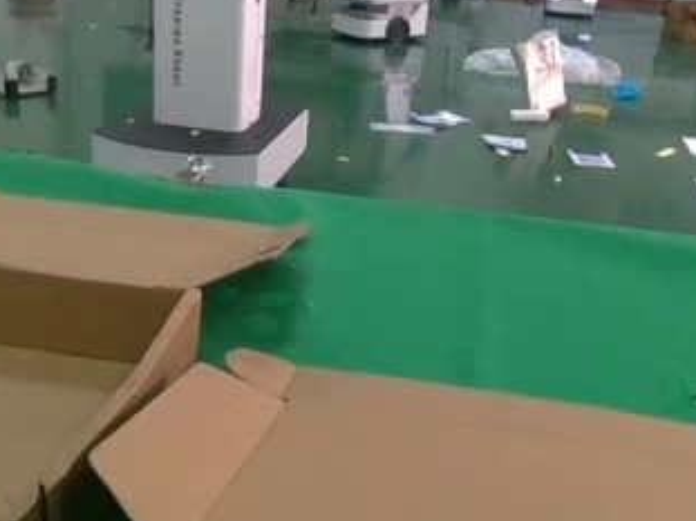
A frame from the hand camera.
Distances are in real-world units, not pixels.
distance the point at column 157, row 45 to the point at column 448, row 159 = 52.0 in
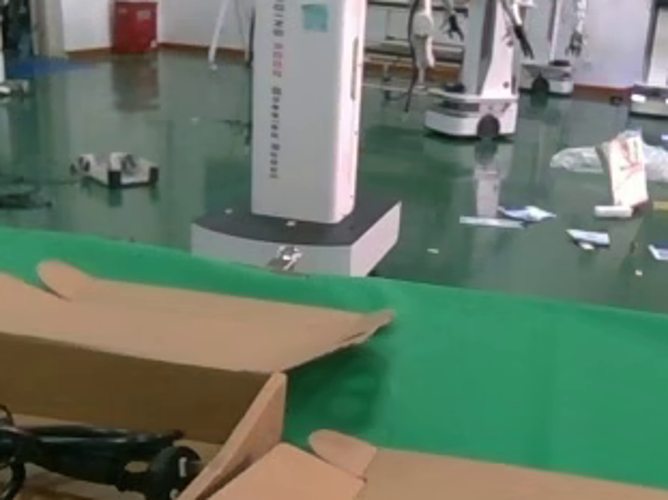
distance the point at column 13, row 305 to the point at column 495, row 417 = 13.9 in
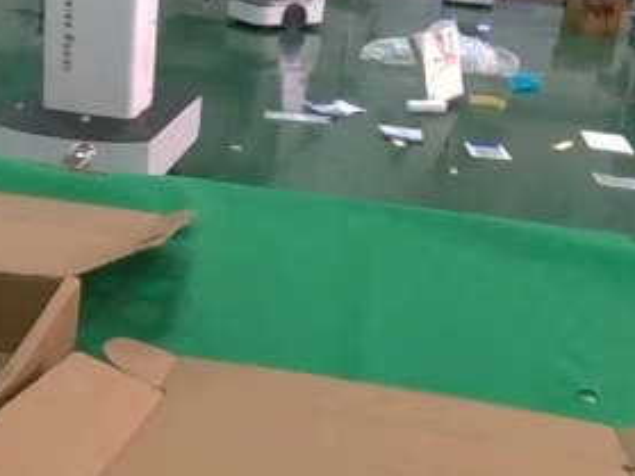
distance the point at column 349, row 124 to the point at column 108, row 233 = 126.0 in
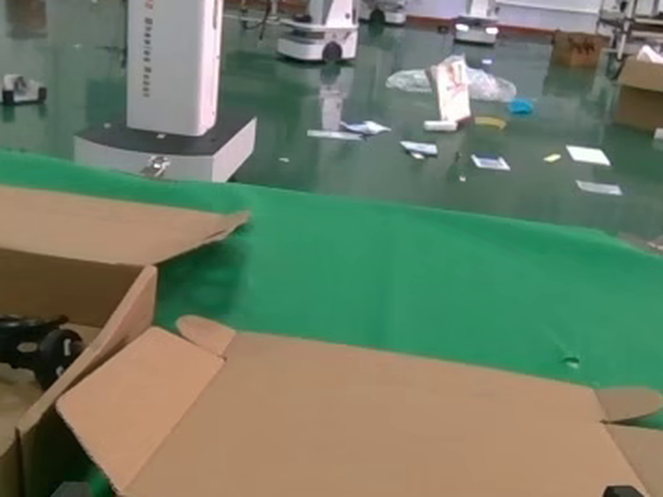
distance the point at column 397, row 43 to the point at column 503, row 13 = 40.3 in
